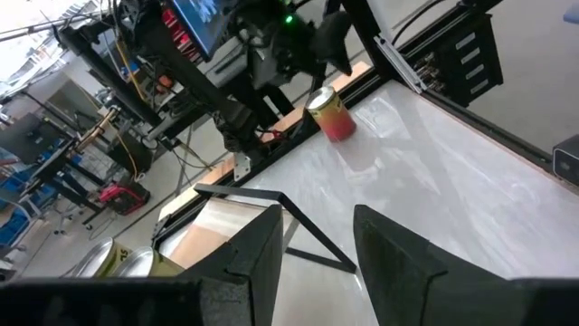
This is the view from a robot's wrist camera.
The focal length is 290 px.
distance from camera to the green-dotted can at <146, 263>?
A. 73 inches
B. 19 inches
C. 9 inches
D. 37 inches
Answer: C. 9 inches
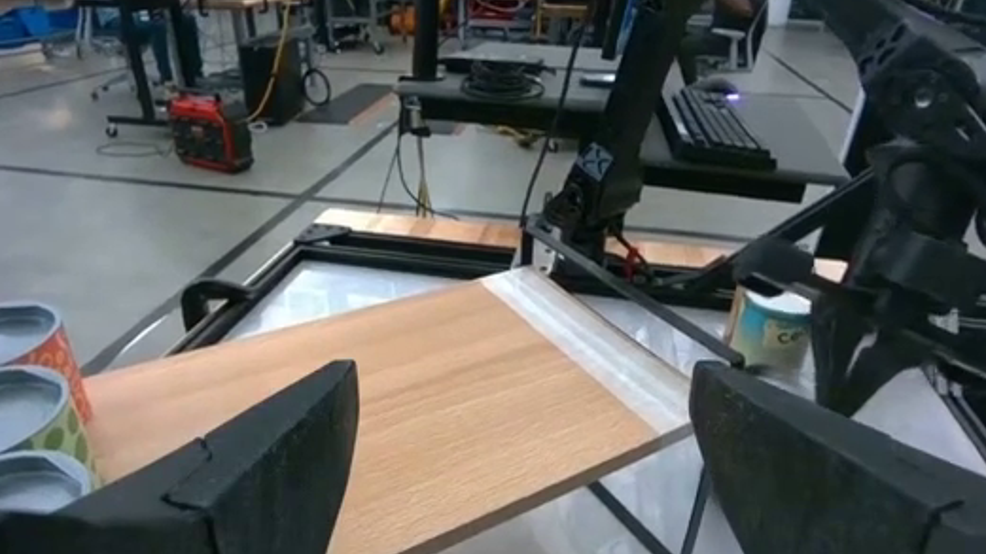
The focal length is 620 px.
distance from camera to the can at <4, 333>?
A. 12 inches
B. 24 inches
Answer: A. 12 inches
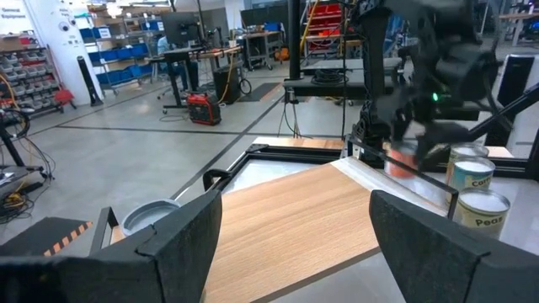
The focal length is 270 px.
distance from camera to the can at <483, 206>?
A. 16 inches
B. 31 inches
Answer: A. 16 inches
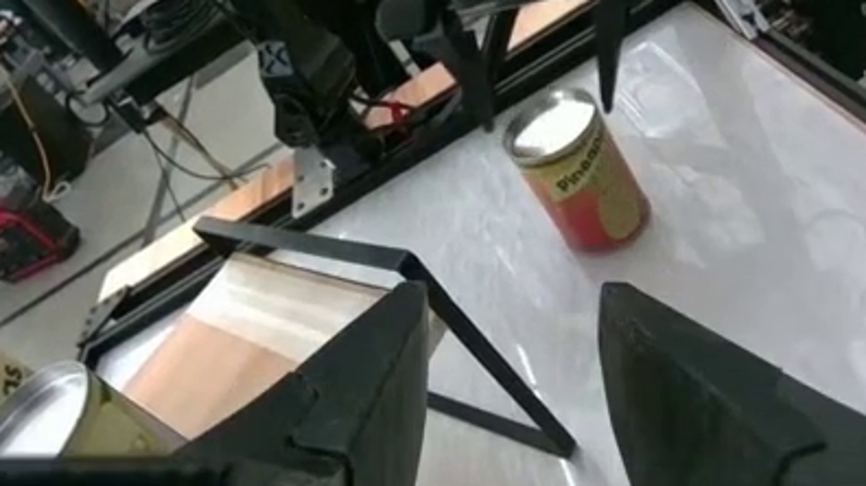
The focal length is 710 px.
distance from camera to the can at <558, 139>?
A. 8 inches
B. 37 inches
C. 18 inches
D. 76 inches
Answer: C. 18 inches
